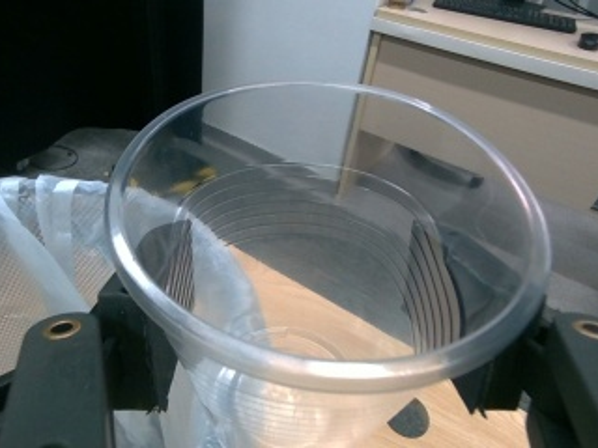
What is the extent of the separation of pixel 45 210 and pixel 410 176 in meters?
0.22

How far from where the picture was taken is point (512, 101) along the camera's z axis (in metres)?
1.25

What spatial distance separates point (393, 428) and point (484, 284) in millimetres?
396

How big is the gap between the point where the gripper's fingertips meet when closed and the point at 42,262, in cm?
22.9

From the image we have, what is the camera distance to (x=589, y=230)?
1817 millimetres

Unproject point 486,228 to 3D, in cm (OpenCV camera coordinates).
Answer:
(4.3, 0.1, 9.7)

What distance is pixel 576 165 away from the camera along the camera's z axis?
49.11 inches

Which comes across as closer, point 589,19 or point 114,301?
point 114,301

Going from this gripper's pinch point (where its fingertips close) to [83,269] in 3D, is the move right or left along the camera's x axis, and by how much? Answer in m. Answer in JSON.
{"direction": "left", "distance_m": 0.153}

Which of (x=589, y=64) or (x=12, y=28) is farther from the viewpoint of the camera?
(x=12, y=28)

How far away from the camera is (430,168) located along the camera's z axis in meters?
0.13

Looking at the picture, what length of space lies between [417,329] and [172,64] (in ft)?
5.30

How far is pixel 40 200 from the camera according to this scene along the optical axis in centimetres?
24.1

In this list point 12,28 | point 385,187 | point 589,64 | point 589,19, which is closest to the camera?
point 385,187

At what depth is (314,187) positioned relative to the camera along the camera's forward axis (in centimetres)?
16.2

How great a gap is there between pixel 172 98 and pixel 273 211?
160.1cm

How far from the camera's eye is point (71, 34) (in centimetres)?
148.1

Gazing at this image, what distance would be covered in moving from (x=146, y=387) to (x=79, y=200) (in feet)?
0.66

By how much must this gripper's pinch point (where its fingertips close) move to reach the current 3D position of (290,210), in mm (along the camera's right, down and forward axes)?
(-3, -12, 53)

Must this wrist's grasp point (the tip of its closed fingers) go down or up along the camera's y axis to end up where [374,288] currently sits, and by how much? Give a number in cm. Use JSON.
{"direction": "down", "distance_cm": 2.0}

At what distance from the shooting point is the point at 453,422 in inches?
17.54

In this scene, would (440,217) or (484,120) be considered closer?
(440,217)

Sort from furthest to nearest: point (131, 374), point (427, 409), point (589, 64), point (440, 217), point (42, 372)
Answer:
point (589, 64) > point (427, 409) > point (440, 217) > point (131, 374) > point (42, 372)

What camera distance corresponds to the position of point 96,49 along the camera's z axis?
158.1cm

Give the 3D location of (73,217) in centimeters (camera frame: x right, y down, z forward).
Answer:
(-14.5, -0.4, 25.0)

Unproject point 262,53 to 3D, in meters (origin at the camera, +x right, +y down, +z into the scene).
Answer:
(-0.147, -0.683, 1.611)

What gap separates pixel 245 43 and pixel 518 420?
1575 millimetres
